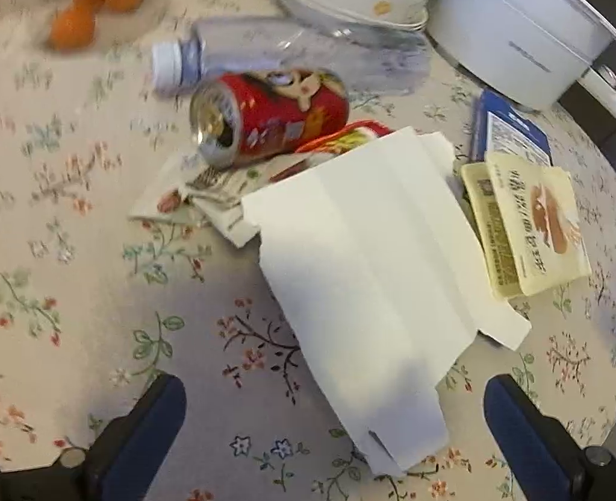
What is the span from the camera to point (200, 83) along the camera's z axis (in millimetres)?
182

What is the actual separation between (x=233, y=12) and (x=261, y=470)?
0.395 metres

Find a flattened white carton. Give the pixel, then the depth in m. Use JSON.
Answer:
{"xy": [373, 282], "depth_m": 0.166}

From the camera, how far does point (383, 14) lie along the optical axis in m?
0.305

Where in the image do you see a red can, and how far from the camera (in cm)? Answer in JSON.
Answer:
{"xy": [271, 116], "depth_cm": 18.0}

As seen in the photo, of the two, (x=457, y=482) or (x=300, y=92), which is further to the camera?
(x=300, y=92)

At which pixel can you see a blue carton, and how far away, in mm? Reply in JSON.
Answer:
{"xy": [515, 131], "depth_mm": 301}

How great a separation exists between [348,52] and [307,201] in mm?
195

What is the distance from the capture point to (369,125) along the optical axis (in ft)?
0.713

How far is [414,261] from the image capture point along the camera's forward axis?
0.180 meters

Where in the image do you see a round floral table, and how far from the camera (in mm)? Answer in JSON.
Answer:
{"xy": [66, 270], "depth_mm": 157}

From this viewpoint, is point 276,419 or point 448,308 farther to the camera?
point 448,308

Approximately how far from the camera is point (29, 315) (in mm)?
139

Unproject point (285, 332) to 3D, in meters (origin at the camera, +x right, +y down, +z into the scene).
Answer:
(-0.011, 0.039, 0.175)

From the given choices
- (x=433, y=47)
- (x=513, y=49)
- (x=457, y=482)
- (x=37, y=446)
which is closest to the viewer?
(x=37, y=446)

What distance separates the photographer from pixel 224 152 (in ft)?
0.613

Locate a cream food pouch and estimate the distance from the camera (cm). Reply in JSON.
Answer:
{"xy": [527, 222], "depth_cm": 20.7}

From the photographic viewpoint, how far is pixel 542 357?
21.0cm

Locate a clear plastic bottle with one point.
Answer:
(253, 50)

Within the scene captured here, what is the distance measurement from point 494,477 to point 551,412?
2.70 inches

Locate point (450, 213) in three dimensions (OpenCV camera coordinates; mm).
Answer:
(85, -23, 210)

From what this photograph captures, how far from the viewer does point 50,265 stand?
15.5 cm

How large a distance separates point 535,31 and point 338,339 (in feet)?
1.285
